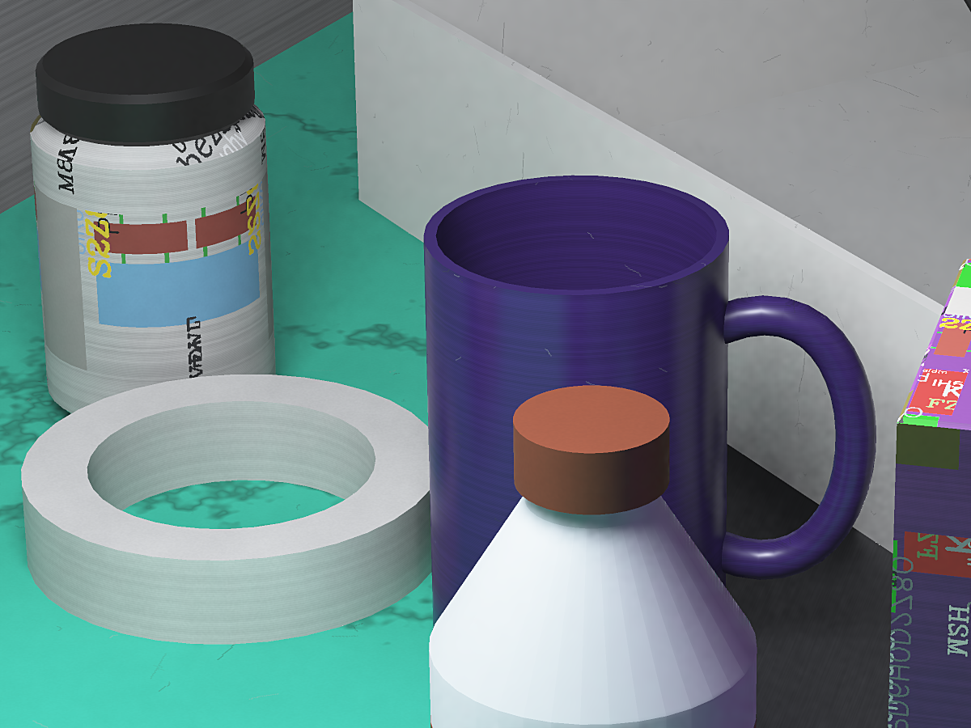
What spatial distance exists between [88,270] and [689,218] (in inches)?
7.75

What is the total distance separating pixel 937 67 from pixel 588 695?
65.1 centimetres

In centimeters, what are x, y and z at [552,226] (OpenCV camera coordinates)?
(1.7, -3.5, 101.8)

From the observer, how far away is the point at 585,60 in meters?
1.316

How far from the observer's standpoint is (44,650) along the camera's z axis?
1.029 m

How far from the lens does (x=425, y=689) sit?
1.008 m

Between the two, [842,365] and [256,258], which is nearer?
[842,365]

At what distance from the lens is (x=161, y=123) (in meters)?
1.098

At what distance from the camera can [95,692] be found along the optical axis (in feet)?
3.313

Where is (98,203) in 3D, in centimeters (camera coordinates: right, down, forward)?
(-10.5, -4.4, 110.6)

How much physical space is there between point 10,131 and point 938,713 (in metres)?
0.840

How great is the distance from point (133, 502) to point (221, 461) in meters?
0.027

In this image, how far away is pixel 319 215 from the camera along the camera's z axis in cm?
128.5

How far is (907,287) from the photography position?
1040mm

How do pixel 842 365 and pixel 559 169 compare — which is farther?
pixel 559 169

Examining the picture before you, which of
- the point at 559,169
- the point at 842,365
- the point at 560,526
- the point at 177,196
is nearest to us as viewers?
the point at 560,526

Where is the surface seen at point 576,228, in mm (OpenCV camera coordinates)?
(23, -34, 1019)

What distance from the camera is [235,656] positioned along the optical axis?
40.36 inches

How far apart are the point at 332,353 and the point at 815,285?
0.583 feet

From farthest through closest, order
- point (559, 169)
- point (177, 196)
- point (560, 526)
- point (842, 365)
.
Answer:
point (559, 169)
point (177, 196)
point (842, 365)
point (560, 526)

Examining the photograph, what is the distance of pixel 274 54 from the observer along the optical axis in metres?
1.652

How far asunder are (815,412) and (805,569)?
0.088m

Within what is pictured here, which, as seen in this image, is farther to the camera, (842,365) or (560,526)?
(842,365)
